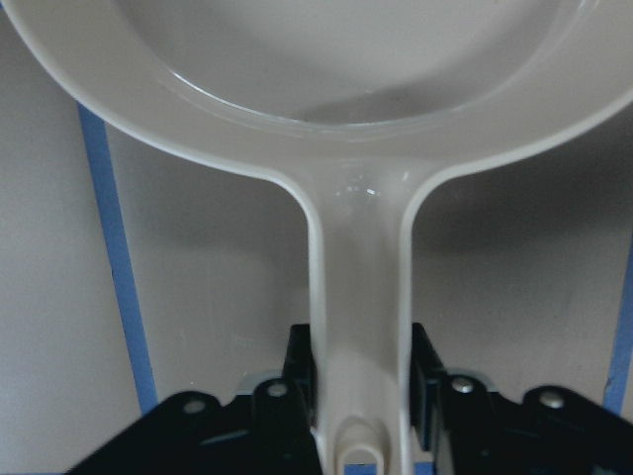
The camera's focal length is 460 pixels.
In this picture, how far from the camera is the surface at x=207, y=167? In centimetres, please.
It's roughly 19.7 centimetres from the lens.
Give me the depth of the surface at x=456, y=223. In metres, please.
It's about 0.206 metres away.
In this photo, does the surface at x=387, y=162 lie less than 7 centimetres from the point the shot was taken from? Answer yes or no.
no
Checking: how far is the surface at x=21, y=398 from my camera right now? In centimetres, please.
It's roughly 23.1 centimetres from the lens.
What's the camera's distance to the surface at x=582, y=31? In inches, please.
It's roughly 6.7 inches from the lens.
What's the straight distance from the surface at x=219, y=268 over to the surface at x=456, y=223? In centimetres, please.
It's about 10.9 centimetres.
